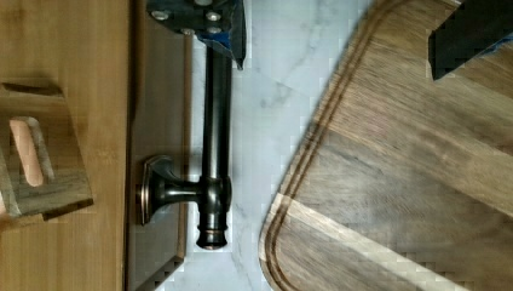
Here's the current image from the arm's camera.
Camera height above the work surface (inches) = 14.0
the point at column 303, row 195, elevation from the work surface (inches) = 0.6
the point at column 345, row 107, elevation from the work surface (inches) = 0.6
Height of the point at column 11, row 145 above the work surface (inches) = 7.0
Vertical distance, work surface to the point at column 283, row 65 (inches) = 0.0
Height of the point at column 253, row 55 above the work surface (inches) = 0.0
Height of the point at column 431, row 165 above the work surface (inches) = 0.6
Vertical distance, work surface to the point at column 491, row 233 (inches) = 0.6
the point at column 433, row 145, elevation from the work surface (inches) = 0.6
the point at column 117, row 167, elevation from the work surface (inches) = 5.0
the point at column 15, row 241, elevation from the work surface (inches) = 4.9
